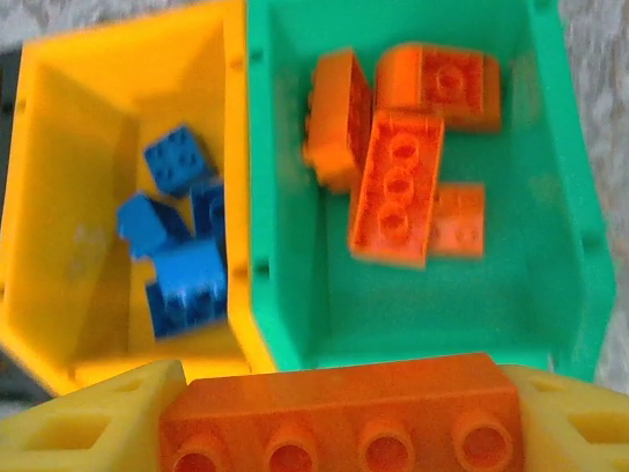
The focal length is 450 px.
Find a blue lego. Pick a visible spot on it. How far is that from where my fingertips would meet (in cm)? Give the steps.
Where the fingertips would meet: pixel (340, 387), depth ≈ 9.3 cm
Blue lego: pixel (176, 161), depth ≈ 25.4 cm
Forward = object depth − fingertip depth = 25.4 − 9.3 = 16.1 cm
Right of the fingertips ≈ -9.1 cm
Down from the fingertips ≈ -6.7 cm
Total distance = √(forward² + right² + down²) = √(16.1² + (-9.1)² + (-6.7)²) = 19.7 cm
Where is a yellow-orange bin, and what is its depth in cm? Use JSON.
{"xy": [104, 89], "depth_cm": 25.0}
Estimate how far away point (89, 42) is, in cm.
21.4
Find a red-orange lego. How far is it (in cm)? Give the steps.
Location: (428, 425)
Edge pixels: (160, 423), (520, 423)
Span in pixels = 520 − 160 = 360 px
Real span ≈ 5.8 cm
Distance from the camera = focal length × real span / span in pixels = 450 × 5.8 / 360 = 7.2 cm
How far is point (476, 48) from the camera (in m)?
0.21
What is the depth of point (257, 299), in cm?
16.3
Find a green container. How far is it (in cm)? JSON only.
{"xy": [531, 303], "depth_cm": 21.1}
